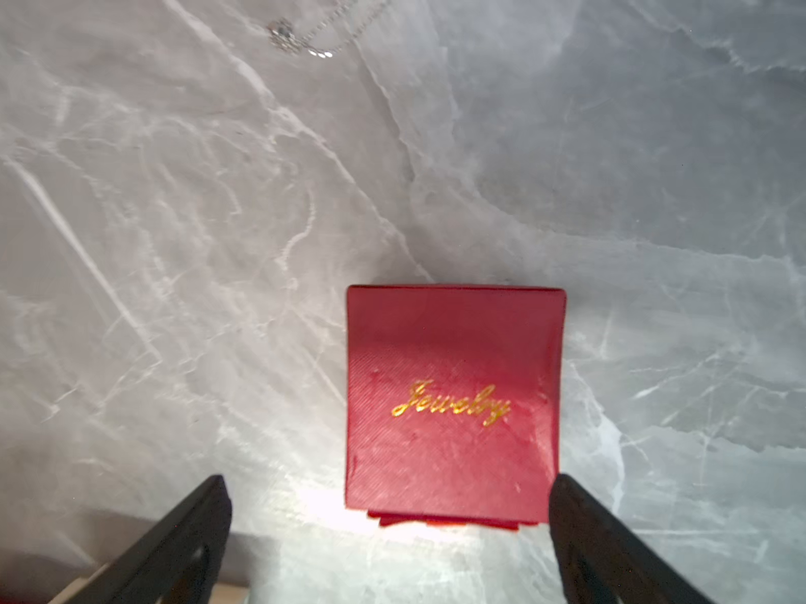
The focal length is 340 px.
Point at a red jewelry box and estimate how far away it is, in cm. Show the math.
Position in the image: (455, 351)
Opposite edges: (452, 521), (456, 285)
Span in the image = sqrt((456 - 452)^2 + (521 - 285)^2) = 236 px
Real span ≈ 8.8 cm
Distance = focal length * real span / span in the image = 340 * 8.8 / 236 = 12.7 cm
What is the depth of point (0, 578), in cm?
19.9
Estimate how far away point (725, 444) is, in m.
0.16
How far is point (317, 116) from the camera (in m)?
0.17
